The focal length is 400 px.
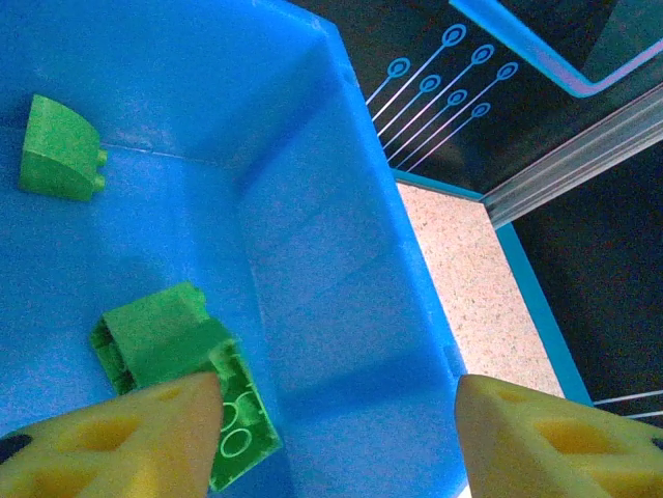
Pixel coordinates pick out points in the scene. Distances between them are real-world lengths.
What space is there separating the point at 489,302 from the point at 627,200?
20.1 cm

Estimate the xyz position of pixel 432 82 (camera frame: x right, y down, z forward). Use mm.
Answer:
(80, -132, 320)

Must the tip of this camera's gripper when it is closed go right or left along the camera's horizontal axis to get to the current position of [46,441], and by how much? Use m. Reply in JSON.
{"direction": "left", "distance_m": 0.046}

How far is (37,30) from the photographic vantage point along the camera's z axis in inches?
6.02

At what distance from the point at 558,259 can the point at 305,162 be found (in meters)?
0.405

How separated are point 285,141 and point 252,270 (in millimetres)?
77

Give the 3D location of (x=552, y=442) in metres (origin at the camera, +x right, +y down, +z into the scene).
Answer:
(0.039, 0.034, 0.070)

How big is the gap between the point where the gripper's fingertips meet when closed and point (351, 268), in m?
0.086

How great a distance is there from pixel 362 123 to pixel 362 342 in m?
0.095

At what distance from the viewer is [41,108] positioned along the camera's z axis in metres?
0.176

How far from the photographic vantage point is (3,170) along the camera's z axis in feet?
0.599

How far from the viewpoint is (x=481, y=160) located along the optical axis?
447 millimetres

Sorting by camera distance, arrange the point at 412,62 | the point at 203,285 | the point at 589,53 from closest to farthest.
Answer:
1. the point at 203,285
2. the point at 412,62
3. the point at 589,53

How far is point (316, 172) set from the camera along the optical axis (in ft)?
0.644

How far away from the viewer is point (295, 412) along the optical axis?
0.197m

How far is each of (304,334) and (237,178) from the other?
11.4cm

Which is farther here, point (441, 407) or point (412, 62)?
point (412, 62)

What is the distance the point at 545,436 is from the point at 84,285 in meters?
0.188

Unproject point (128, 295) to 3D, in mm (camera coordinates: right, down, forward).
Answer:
(-97, 22, 192)

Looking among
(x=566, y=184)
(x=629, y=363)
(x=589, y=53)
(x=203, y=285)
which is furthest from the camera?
(x=566, y=184)

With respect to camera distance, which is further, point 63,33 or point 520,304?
point 520,304

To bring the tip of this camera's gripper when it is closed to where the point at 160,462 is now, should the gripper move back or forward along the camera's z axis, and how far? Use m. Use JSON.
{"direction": "back", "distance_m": 0.029}

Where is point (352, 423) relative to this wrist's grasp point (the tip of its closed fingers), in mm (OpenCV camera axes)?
(8, 39, 75)

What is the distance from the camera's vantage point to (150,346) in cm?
15.8

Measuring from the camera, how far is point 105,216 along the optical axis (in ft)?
0.662

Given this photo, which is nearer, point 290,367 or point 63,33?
point 63,33

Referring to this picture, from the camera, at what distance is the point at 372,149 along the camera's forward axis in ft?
0.572
